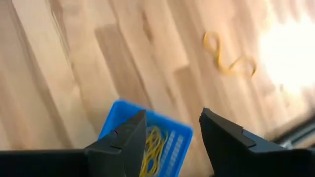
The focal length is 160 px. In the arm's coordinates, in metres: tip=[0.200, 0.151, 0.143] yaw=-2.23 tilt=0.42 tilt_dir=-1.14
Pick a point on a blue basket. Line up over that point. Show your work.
Blue basket: at (167, 135)
Going straight down, the gripper lands at: (148, 100)
Gap right in the image ≈ 0.032 m
Gap up in the image ≈ -0.058 m
Image right, in the arm's axes = (cos(yaw), sin(yaw)) = (cos(-2.23), sin(-2.23)) = (-0.612, -0.790)
Image up, in the arm's axes = (-sin(yaw), cos(yaw)) = (0.790, -0.612)
Move = gap right * image right + gap up * image up = 0.032 * (-0.612, -0.790) + (-0.058) * (0.790, -0.612) = (-0.065, 0.010) m
Goal = tip + move = (0.200, 0.151) + (-0.065, 0.010) = (0.135, 0.161) m
Length of the move = sqrt((-0.065)^2 + 0.010^2) = 0.066 m
Lined up before moving (within 0.02 m)? 0.066 >= 0.02, so no
